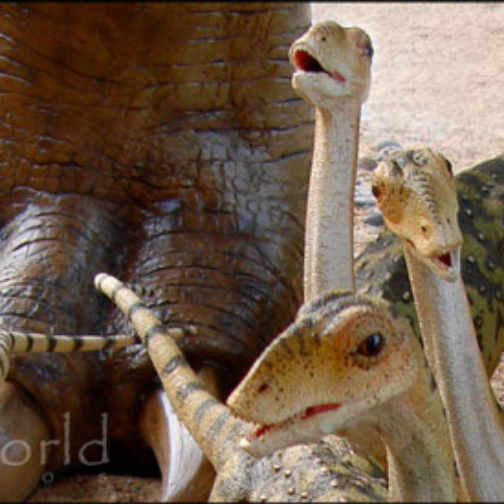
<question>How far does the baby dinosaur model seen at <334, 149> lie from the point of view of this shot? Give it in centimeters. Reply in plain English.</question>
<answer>I'd say 208 cm.</answer>
